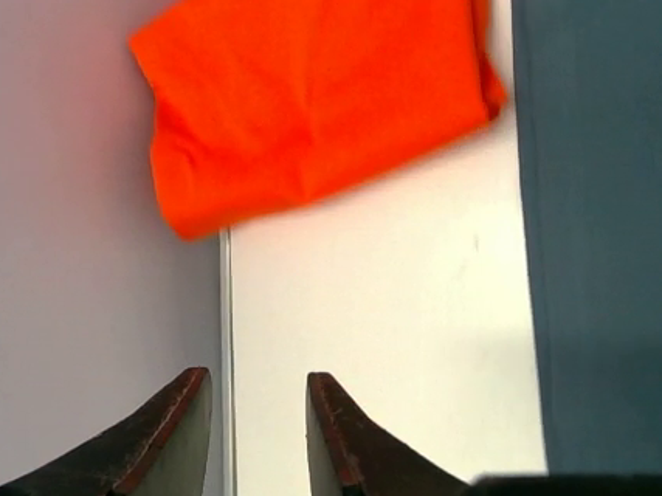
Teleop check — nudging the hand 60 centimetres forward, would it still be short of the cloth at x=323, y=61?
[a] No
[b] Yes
a
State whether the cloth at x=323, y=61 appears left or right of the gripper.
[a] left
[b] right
b
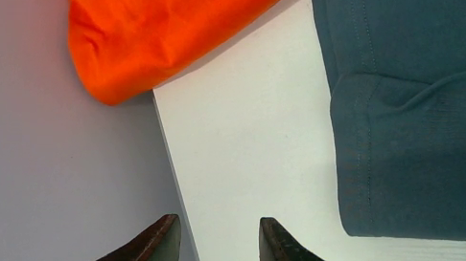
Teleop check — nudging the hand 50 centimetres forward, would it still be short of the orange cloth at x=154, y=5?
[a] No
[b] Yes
a
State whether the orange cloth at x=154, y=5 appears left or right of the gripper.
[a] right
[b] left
b
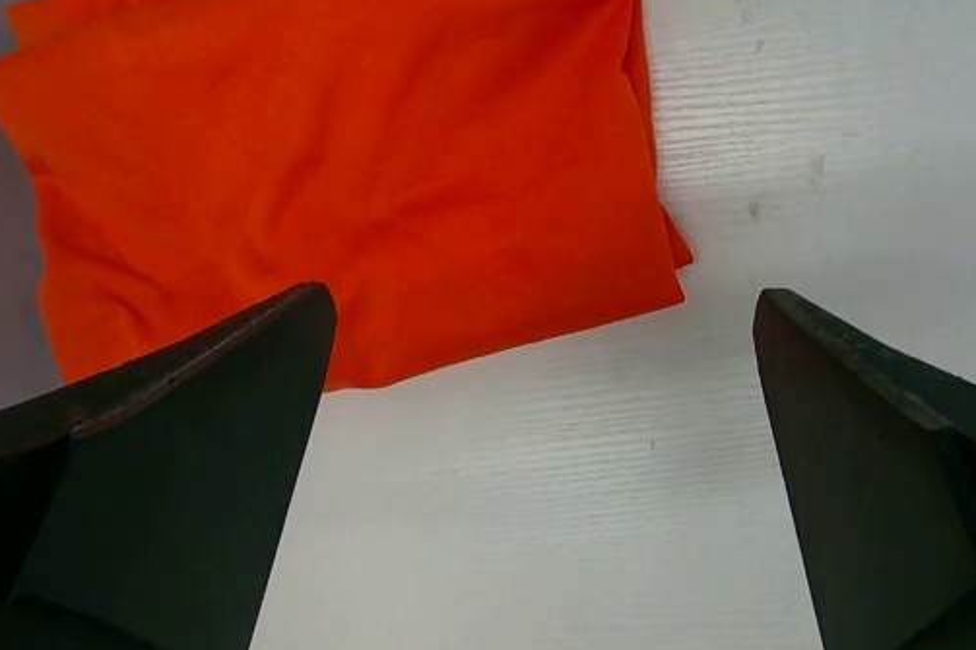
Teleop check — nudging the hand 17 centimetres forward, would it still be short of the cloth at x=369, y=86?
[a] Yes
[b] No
b
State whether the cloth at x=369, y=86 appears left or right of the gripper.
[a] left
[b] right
a
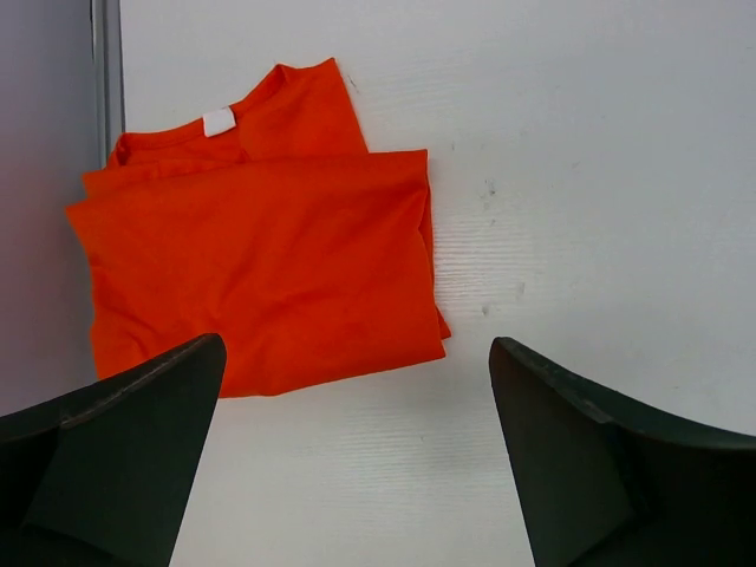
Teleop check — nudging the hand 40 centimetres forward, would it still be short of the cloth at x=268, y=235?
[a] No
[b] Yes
a
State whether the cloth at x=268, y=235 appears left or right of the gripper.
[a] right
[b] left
b
